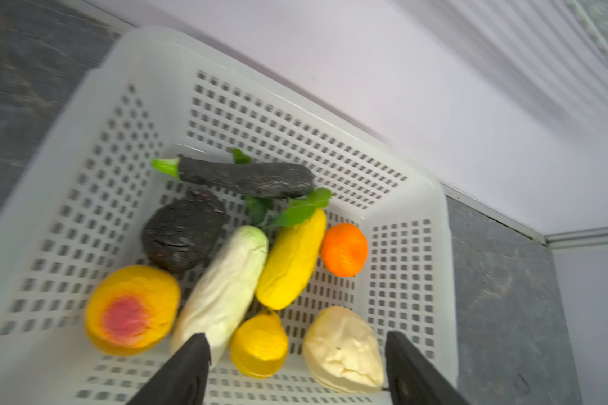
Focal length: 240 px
Input: If this image had been mistakenly mirrored left-to-right, on which side of the round yellow toy fruit at (134,300) would the orange ball appear, right or left?
Output: Left.
Input: If two balls were rolled at equal speed straight from the camera, one to the orange ball and one to the round yellow toy fruit at (134,300), which object would be hit first, the orange ball or the round yellow toy fruit at (134,300)?
Output: The round yellow toy fruit.
Input: Going to the round yellow toy fruit at (134,300) after the orange ball, would the gripper head right or left?
Output: Left.
Input: Reading the picture upward from its lower edge, which comes last, the orange ball or the yellow citrus fruit at (259,347)?
Output: The orange ball.
